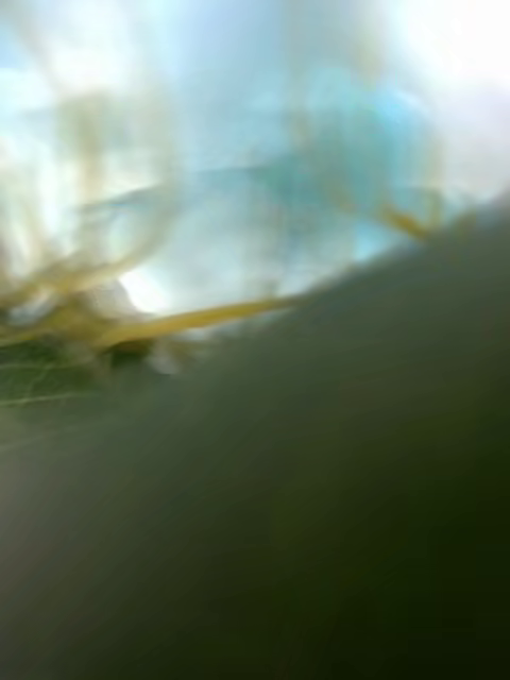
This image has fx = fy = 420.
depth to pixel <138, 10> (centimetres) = 10
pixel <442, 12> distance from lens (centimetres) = 11
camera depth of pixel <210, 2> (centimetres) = 10
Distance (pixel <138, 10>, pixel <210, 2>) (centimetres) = 2
